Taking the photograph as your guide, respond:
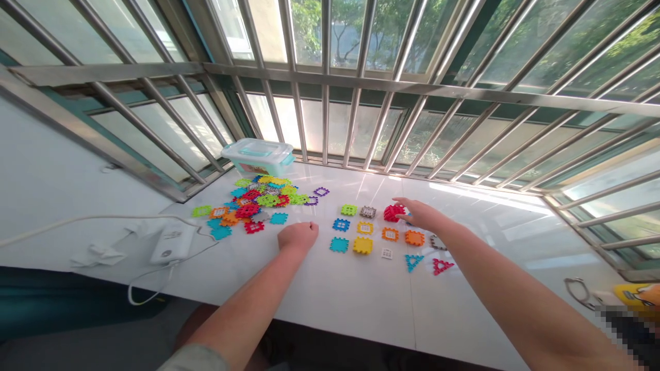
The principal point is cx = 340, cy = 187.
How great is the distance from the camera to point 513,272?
0.266m

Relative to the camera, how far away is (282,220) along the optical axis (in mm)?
532

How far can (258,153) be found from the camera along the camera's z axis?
627mm

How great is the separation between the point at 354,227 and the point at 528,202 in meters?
0.825

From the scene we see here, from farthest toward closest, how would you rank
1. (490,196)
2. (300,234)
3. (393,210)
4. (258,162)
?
(490,196), (258,162), (393,210), (300,234)

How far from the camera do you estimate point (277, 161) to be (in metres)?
0.619

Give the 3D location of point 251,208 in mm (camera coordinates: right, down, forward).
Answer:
(-297, 91, 534)

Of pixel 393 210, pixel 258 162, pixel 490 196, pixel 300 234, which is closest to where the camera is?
pixel 300 234

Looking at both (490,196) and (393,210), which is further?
(490,196)

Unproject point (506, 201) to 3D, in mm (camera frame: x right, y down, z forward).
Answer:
(771, 79, 738)

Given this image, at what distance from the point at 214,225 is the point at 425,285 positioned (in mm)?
646

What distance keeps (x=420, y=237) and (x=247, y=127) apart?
36.72 inches

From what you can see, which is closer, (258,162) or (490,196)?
(258,162)

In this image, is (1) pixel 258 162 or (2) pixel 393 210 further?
(1) pixel 258 162

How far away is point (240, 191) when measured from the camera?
0.605 m

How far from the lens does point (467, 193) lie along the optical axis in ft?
2.498

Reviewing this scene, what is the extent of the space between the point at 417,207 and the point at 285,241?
0.374m

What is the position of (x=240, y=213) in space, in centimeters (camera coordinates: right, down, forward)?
(-32.4, 10.8, 51.8)

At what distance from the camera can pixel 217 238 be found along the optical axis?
0.472 metres

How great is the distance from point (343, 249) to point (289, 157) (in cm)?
50.1

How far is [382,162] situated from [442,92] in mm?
405

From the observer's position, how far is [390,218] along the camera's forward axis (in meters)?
0.547

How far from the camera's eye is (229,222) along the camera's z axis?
50.5cm
